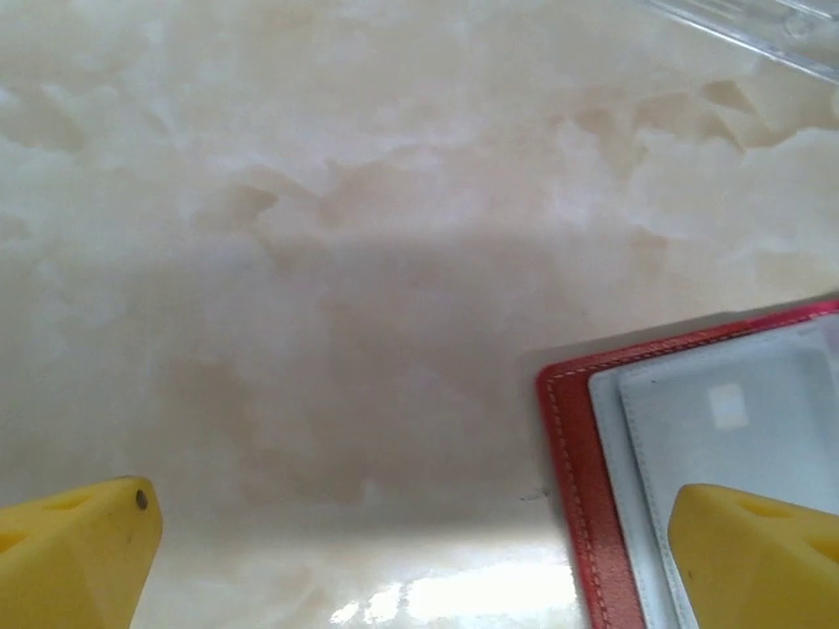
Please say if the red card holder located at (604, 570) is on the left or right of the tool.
right
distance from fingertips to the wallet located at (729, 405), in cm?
roughly 9.3 centimetres
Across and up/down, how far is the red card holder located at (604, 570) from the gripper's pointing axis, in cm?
5.0 centimetres to the right, 4.6 centimetres down
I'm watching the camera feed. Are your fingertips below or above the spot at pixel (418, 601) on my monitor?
above
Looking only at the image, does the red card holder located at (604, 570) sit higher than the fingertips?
no
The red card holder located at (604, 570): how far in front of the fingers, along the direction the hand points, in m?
roughly 0.023 metres
